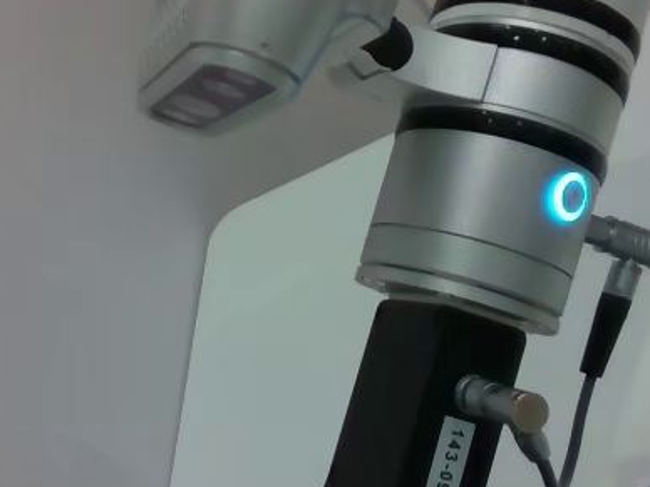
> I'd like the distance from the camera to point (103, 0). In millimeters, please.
Roughly 677 mm from the viewpoint.
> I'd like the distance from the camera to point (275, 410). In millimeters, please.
Roughly 595 mm from the viewpoint.
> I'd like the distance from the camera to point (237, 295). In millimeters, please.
Roughly 685 mm from the viewpoint.
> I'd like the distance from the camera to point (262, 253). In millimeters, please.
Roughly 697 mm from the viewpoint.
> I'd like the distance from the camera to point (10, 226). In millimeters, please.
Roughly 561 mm from the viewpoint.
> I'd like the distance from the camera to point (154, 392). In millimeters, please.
Roughly 629 mm from the viewpoint.
